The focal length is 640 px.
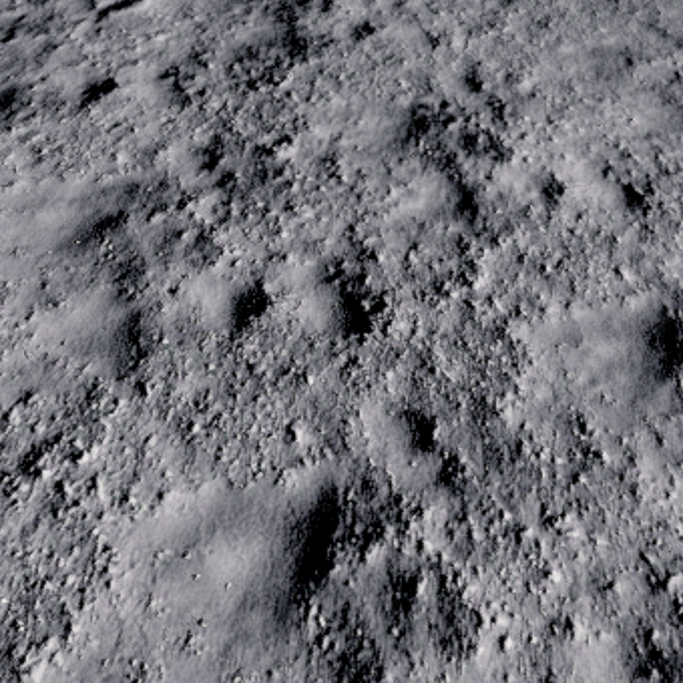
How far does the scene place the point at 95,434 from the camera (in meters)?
5.16

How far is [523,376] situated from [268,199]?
3341 mm

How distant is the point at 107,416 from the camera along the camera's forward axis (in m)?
5.27

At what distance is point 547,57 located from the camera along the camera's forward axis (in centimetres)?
993

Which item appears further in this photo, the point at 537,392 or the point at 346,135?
the point at 346,135

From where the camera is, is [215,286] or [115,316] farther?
[215,286]

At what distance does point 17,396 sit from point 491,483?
400cm

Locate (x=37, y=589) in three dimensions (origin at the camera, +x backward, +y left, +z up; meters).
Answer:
(-4.40, 2.12, -1.71)

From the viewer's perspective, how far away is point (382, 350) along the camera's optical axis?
606cm

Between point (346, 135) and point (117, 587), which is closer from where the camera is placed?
point (117, 587)

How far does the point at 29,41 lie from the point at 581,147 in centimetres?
762

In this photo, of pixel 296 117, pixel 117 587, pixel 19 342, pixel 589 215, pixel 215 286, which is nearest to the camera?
pixel 117 587

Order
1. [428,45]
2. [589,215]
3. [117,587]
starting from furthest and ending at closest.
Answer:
[428,45] > [589,215] > [117,587]

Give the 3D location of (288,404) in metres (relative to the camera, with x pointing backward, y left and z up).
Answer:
(-5.57, 0.47, -0.54)

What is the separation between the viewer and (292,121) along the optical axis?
8123 millimetres

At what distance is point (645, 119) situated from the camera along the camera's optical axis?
9.14 m

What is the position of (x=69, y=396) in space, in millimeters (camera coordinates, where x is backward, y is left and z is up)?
(-5338, 2312, -460)

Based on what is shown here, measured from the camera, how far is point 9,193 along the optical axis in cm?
671

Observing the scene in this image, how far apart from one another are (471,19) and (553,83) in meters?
2.00

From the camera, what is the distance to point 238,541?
4.80 m

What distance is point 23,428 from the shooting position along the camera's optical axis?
5.10 metres

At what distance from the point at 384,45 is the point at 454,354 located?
18.9 ft

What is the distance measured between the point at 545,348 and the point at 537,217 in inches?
76.5
